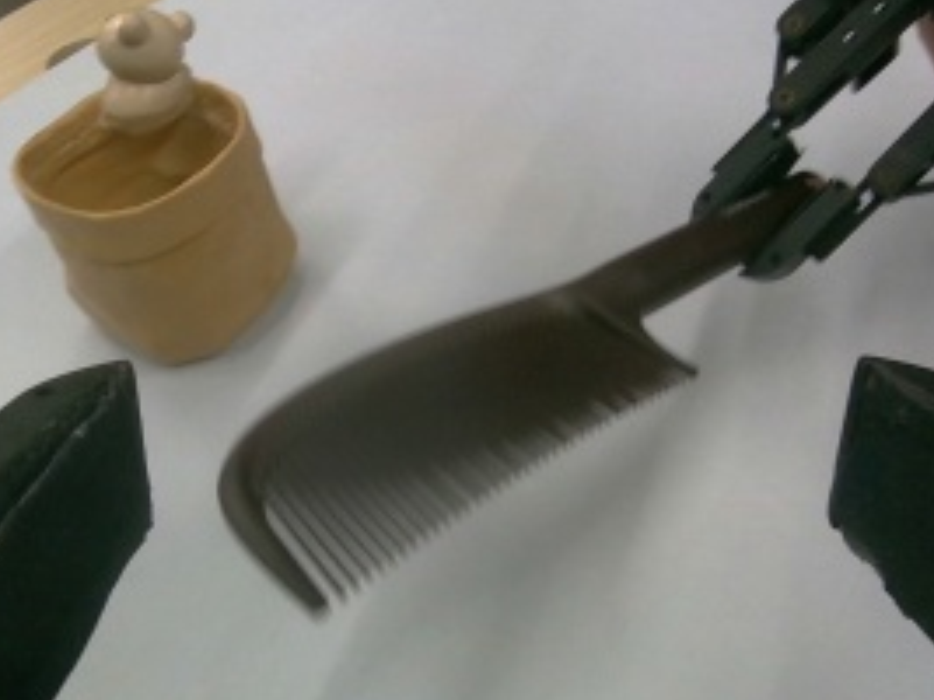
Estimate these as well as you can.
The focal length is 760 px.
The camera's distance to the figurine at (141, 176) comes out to 28.1 centimeters.
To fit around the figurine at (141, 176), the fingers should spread 7.0 centimeters.
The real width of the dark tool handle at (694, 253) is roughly 1.7 centimeters.
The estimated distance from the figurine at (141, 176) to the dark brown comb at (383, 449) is 16.9 centimeters.
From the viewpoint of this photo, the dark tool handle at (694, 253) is 21.6 centimeters away.
